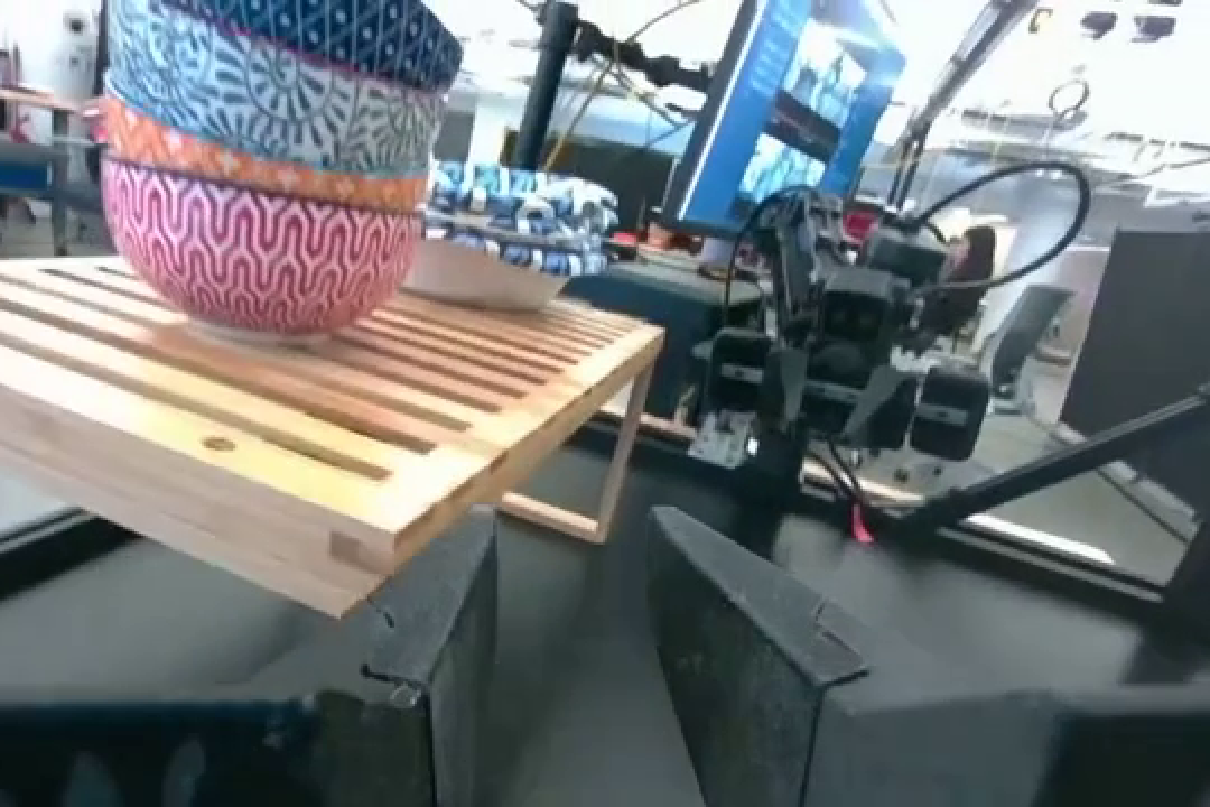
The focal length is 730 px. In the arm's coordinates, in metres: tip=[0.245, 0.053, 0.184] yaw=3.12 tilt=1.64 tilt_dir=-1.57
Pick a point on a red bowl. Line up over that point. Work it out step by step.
Red bowl: at (274, 265)
Going straight down, the gripper lands at: (531, 697)
Offset right in the image ≈ -0.095 m
Offset up in the image ≈ 0.150 m
Image right, in the arm's axes = (cos(yaw), sin(yaw)) = (cos(3.12), sin(3.12)) = (-1.000, 0.022)
Image up, in the arm's axes = (-sin(yaw), cos(yaw)) = (-0.022, -1.000)
Move = offset right × image right + offset up × image up = -0.095 × (-1.000, 0.022) + 0.150 × (-0.022, -1.000) = (0.092, -0.152) m
Target = tip + move = (0.245, 0.053) + (0.092, -0.152) = (0.337, -0.099) m
Length of the move = √(0.092² + (-0.152)²) = 0.178 m
Lined up to begin with (within 0.02 m)? 0.178 ≥ 0.02, so no
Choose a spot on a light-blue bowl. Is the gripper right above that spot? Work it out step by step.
Light-blue bowl: at (249, 97)
Going straight down, the gripper lands at: (531, 697)
Offset right in the image ≈ -0.107 m
Offset up in the image ≈ 0.143 m
Image right, in the arm's axes = (cos(yaw), sin(yaw)) = (cos(3.12), sin(3.12)) = (-1.000, 0.022)
Image up, in the arm's axes = (-sin(yaw), cos(yaw)) = (-0.022, -1.000)
Move = offset right × image right + offset up × image up = -0.107 × (-1.000, 0.022) + 0.143 × (-0.022, -1.000) = (0.104, -0.145) m
Target = tip + move = (0.245, 0.053) + (0.104, -0.145) = (0.349, -0.092) m
Length of the move = √(0.104² + (-0.145)²) = 0.178 m
Lined up (within 0.02 m)? 0.178 ≥ 0.02, so no
